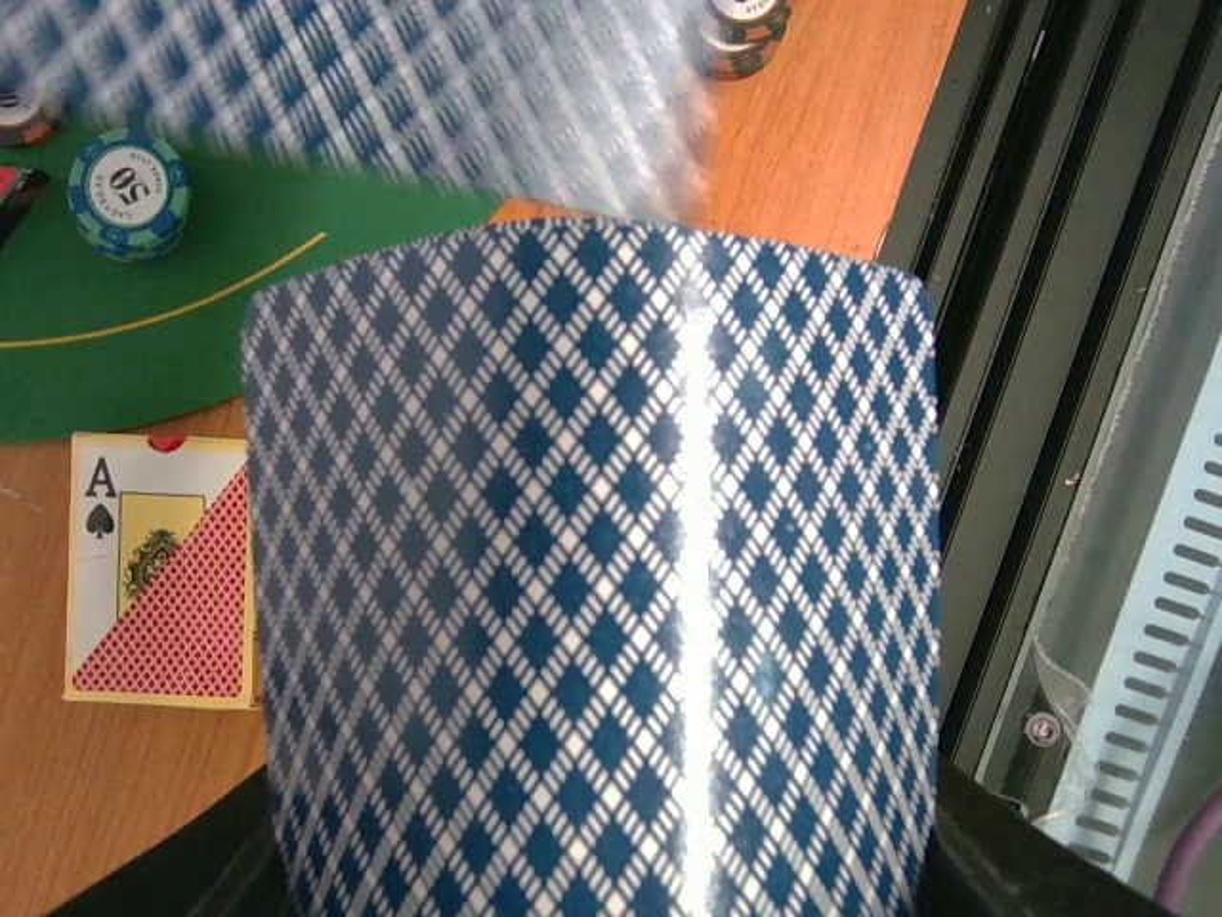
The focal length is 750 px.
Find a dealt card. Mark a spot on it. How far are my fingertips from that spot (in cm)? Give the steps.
Where the fingertips would meet: at (609, 731), depth ≈ 9.5 cm
Dealt card: at (159, 543), depth ≈ 25.1 cm
Forward = object depth - fingertip depth = 25.1 - 9.5 = 15.6 cm
Right of the fingertips ≈ -15.1 cm
Down from the fingertips ≈ -0.7 cm
Straight-line distance = √(forward² + right² + down²) = √(15.6² + (-15.1)² + (-0.7)²) = 21.7 cm
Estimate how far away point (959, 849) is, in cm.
6.1
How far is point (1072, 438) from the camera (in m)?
0.278
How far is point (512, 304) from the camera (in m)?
0.048
